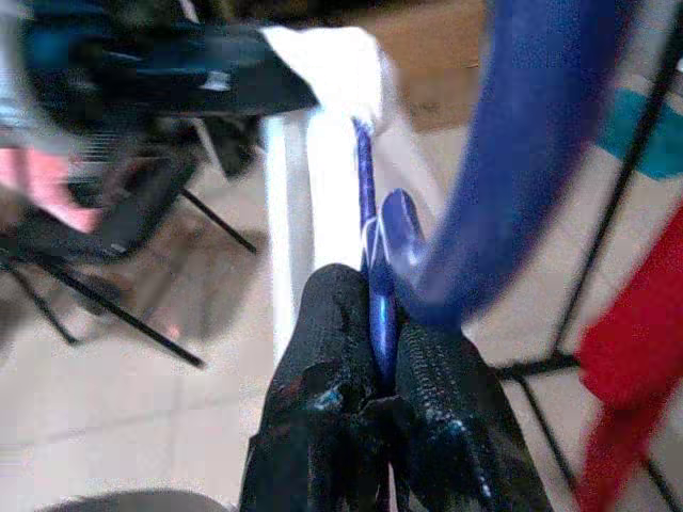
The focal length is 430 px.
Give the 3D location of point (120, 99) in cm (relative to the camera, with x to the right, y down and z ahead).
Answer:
(-7.5, -5.1, 14.4)

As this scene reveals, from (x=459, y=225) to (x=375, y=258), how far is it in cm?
2.2

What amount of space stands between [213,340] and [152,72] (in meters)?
0.995

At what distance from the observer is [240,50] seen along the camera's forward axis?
0.138m

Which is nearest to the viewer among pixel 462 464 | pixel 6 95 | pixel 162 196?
pixel 462 464

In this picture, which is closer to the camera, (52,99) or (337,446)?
(337,446)

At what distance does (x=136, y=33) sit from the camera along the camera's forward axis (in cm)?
13.7

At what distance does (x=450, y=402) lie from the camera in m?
0.058

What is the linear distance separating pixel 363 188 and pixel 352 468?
76 mm

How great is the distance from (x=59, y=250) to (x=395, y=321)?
97.1 cm

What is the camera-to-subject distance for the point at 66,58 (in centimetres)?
13.1

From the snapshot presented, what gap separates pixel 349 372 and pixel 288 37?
0.388 ft

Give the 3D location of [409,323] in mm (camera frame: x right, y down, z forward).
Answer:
(11, 12, 71)

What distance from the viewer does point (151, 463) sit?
2.913ft

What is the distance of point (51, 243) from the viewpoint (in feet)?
2.815

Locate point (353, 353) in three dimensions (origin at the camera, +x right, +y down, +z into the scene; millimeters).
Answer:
(2, 16, 66)

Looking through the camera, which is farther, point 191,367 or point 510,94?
point 191,367

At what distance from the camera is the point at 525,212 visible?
0.198 feet

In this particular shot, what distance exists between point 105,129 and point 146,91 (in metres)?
0.022

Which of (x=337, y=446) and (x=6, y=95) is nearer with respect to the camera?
(x=337, y=446)

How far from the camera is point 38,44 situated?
0.128 meters

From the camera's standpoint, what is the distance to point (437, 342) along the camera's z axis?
6.6 cm

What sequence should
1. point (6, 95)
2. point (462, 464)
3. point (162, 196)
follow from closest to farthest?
point (462, 464), point (6, 95), point (162, 196)
